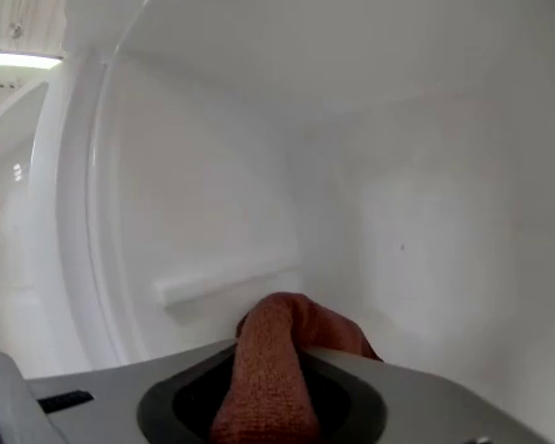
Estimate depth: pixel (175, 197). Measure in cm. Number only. 9.3
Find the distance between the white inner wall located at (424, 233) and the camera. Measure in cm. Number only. 13.5
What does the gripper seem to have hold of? A reddish-brown cloth
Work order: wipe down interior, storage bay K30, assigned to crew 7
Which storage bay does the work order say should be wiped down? The work order is for storage bay K30.
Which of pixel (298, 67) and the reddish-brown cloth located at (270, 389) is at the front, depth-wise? reddish-brown cloth located at (270, 389)
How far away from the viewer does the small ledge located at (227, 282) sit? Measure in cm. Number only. 11.3
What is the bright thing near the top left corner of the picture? A ceiling light
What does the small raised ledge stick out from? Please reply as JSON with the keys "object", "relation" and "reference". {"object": "small ledge", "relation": "on", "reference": "white inner wall"}
